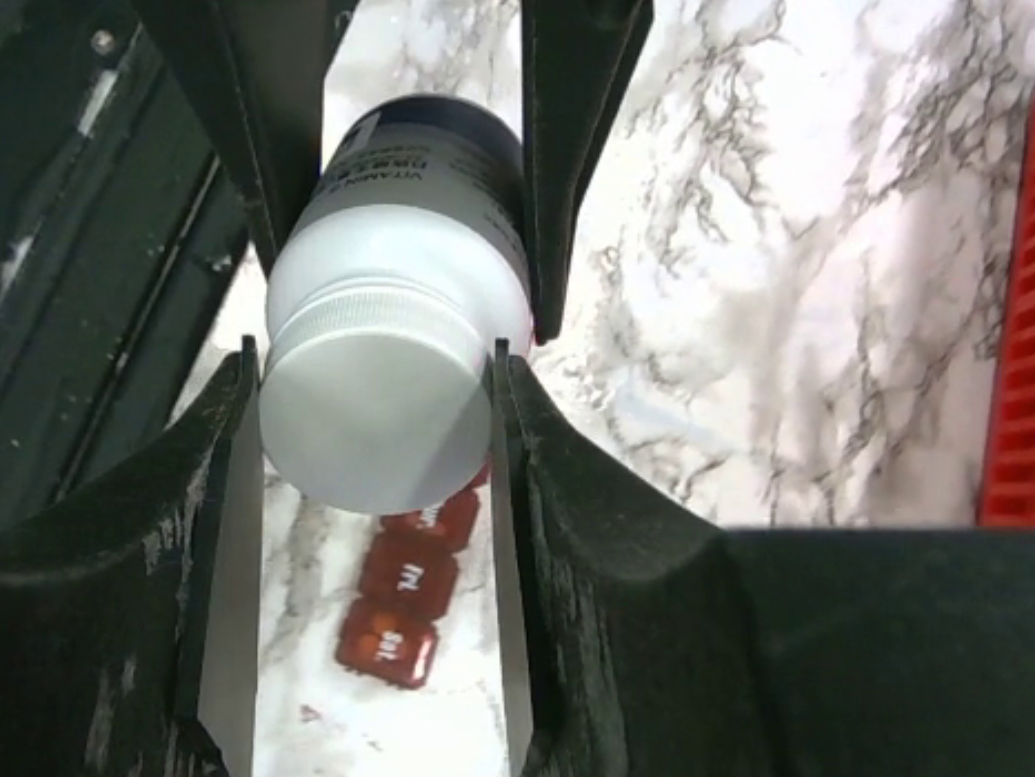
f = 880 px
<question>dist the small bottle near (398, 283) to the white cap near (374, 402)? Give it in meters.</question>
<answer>0.019 m.</answer>
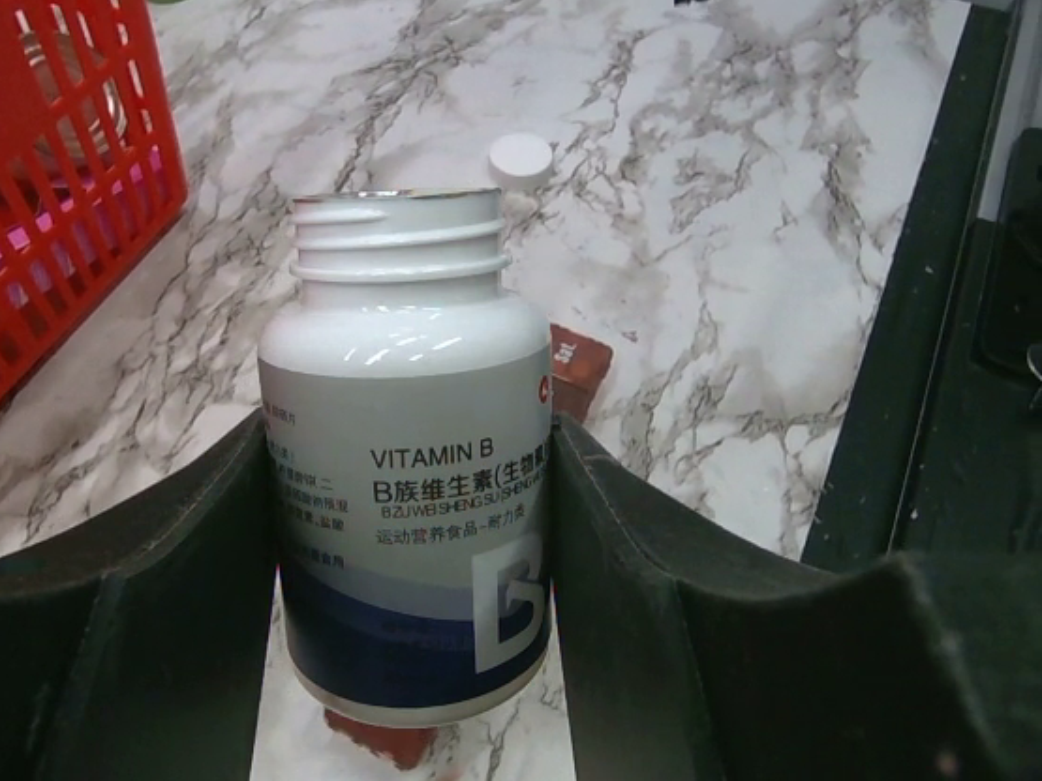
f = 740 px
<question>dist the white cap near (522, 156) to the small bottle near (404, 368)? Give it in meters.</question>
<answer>0.378 m.</answer>
